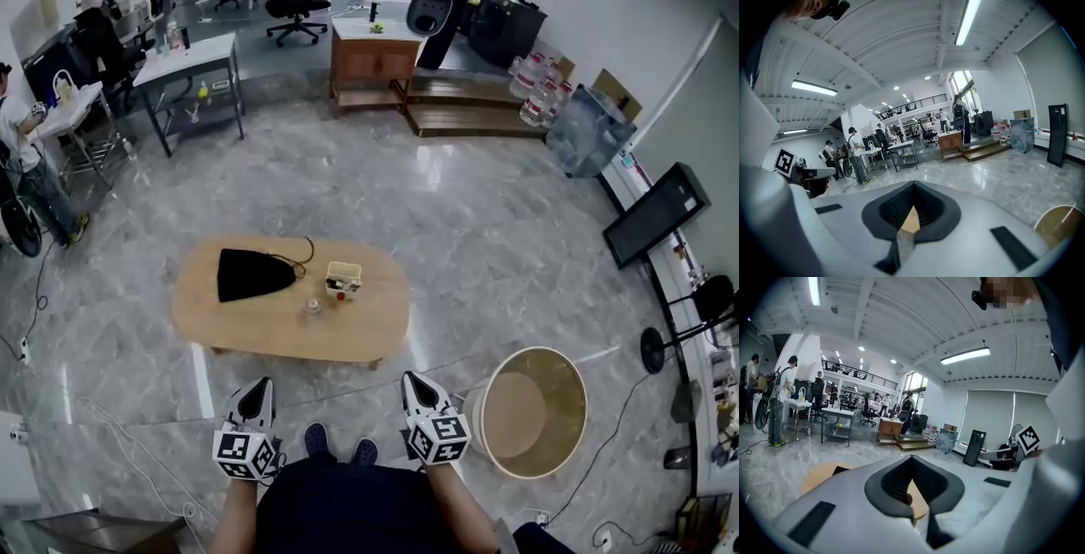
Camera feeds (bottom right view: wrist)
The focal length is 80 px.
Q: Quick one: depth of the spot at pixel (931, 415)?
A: about 422.0 cm
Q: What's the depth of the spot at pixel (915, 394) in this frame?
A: about 617.5 cm
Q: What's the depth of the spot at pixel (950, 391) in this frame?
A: about 354.3 cm
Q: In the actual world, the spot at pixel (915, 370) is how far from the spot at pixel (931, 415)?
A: about 239.2 cm
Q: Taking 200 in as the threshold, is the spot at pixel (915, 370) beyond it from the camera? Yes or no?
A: no
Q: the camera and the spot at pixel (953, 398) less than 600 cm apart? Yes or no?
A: yes
